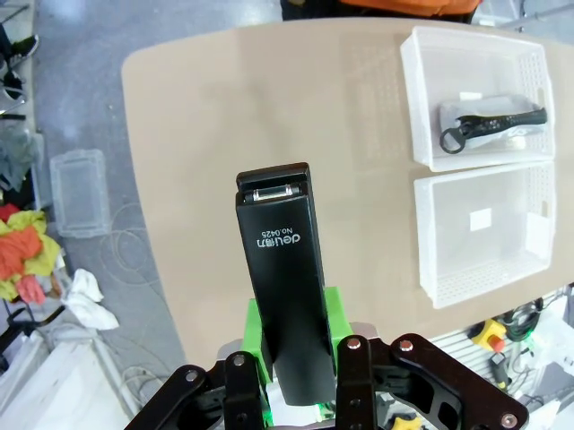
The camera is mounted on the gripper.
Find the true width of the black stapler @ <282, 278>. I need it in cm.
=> The black stapler @ <282, 278> measures 2.6 cm across.
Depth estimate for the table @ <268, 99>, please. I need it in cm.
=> The table @ <268, 99> appears at a camera distance of 45.7 cm.
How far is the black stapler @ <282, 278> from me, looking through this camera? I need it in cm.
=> By my estimate, the black stapler @ <282, 278> is 11.9 cm from the camera.
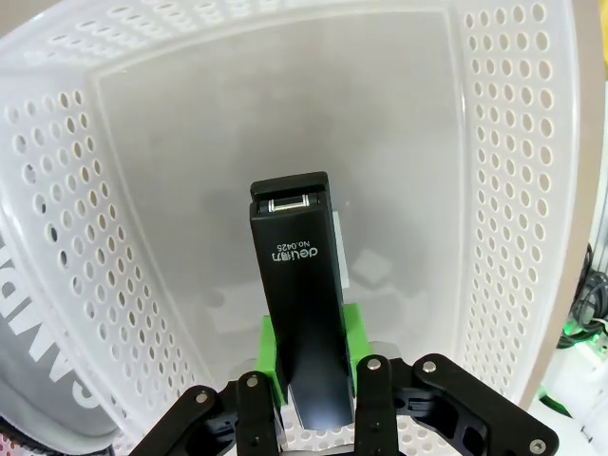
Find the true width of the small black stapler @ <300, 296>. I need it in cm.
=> The small black stapler @ <300, 296> measures 2.7 cm across.
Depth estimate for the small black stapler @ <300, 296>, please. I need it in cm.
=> The small black stapler @ <300, 296> appears at a camera distance of 12.0 cm.
